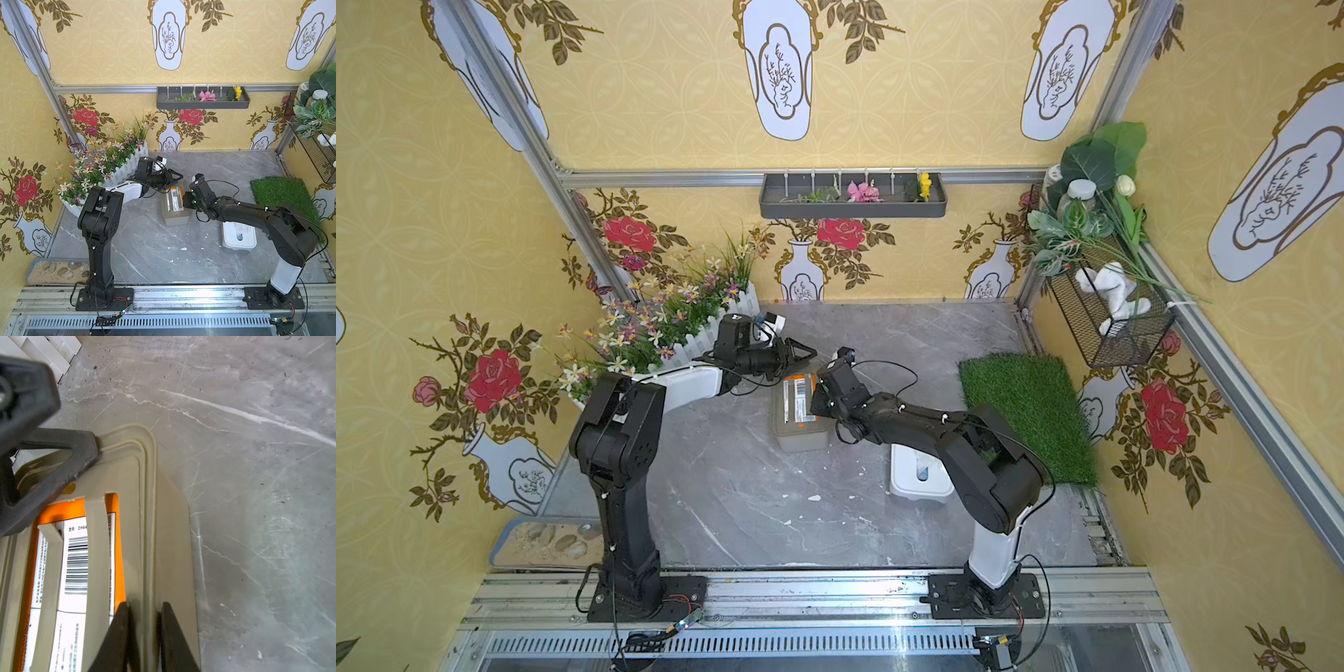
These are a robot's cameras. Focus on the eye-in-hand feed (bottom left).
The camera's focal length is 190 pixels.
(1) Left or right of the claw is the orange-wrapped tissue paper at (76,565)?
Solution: Left.
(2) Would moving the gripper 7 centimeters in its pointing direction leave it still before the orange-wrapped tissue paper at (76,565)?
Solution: no
